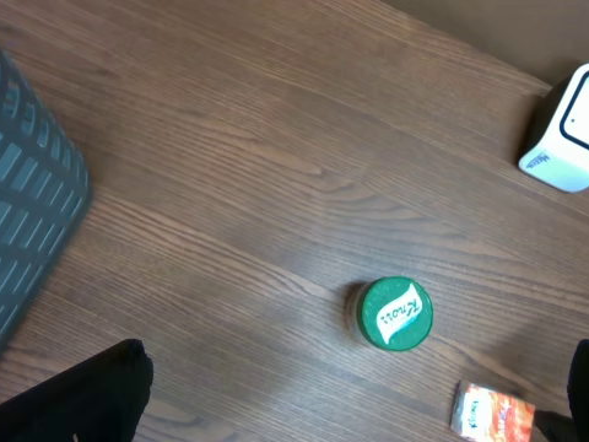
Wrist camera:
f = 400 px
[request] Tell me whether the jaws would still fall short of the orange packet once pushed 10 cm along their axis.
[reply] Yep.
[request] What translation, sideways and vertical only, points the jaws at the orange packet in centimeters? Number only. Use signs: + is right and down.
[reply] (15.2, 28.2)
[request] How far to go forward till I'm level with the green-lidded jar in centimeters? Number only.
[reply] 20.7
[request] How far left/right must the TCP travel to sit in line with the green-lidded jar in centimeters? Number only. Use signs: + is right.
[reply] 4.3
